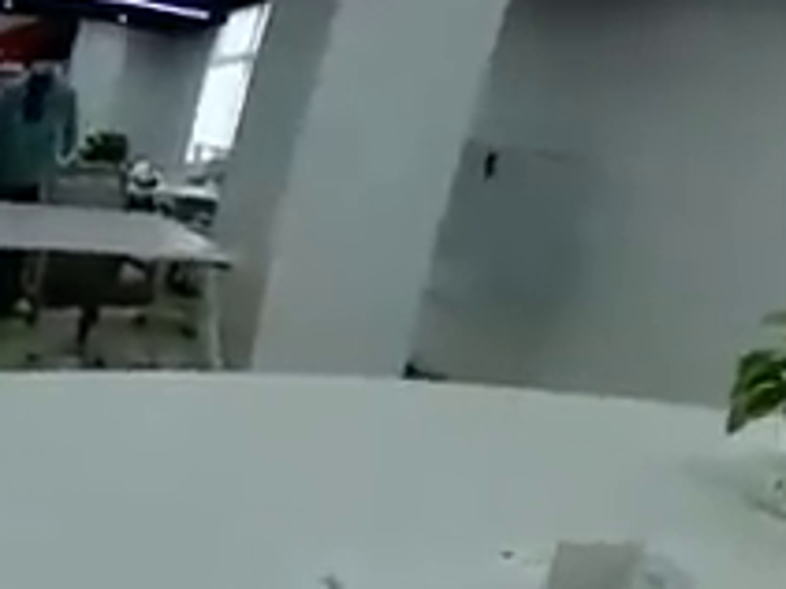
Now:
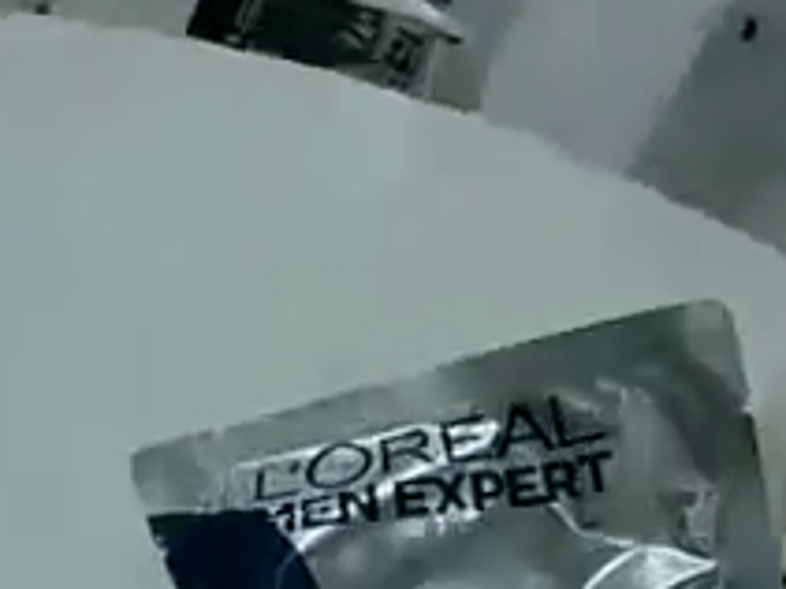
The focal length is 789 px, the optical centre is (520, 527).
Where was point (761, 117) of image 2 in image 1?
[526, 241]
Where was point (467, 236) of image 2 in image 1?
[290, 516]
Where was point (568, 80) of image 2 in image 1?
[339, 267]
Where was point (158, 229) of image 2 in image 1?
out of view
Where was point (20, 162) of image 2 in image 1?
out of view
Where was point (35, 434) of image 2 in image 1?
out of view
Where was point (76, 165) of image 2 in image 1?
out of view
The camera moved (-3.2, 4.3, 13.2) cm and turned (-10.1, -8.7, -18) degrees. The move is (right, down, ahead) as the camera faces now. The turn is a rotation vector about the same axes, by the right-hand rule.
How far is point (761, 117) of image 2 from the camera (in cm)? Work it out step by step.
Same point in image 1: (526, 241)
Lens distortion: too large to triangulate
Estimated depth ≈ 296.8 cm
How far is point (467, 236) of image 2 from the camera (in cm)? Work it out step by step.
Same point in image 1: (290, 516)
Lens distortion: too large to triangulate
Estimated depth ≈ 58.5 cm
